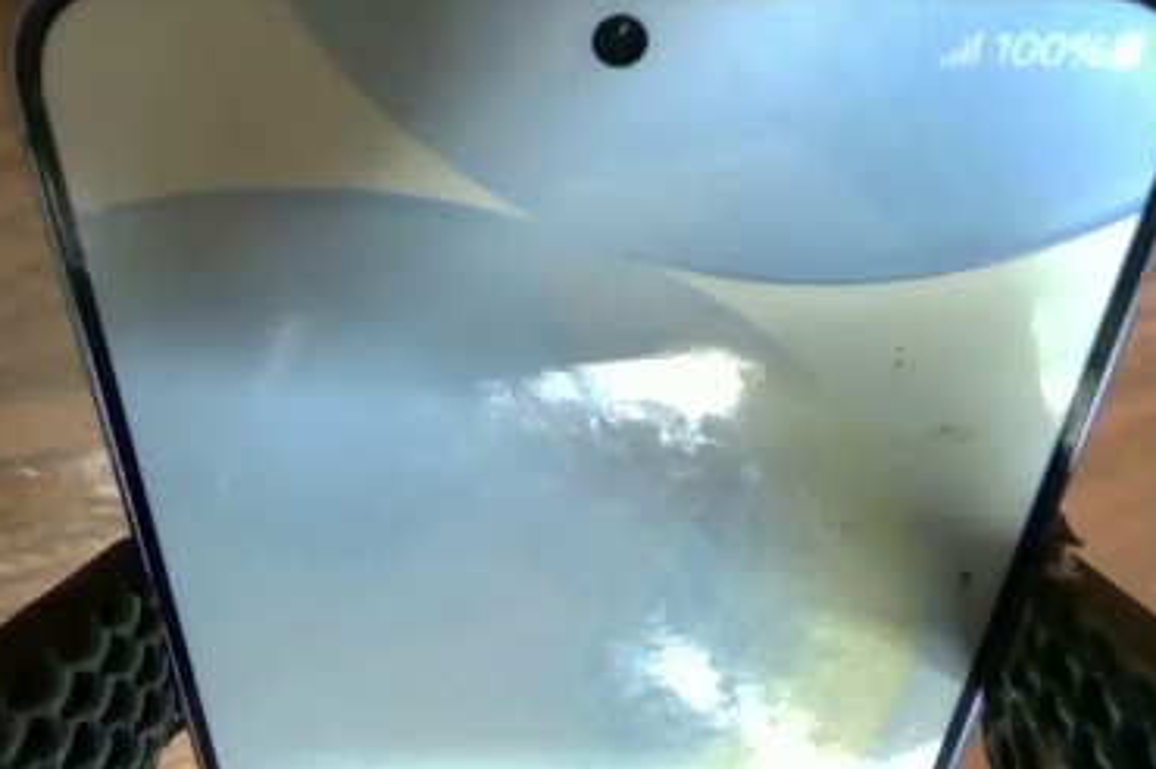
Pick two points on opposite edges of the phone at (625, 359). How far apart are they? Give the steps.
Actual span ≈ 7.3 cm
Edges: (89, 359), (1113, 359)
Apparent span = 1113 - 89 = 1024 px
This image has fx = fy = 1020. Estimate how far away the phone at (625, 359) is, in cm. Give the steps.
Depth = focal length * actual span / apparent span = 1020 * 7.3 / 1024 = 7.3 cm
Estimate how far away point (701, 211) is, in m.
0.066
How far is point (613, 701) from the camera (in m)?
0.091
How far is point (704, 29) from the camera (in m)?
0.061
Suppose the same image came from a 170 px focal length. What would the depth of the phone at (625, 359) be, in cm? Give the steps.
Depth = focal length * actual span / apparent span = 170 * 7.3 / 1024 = 1.2 cm
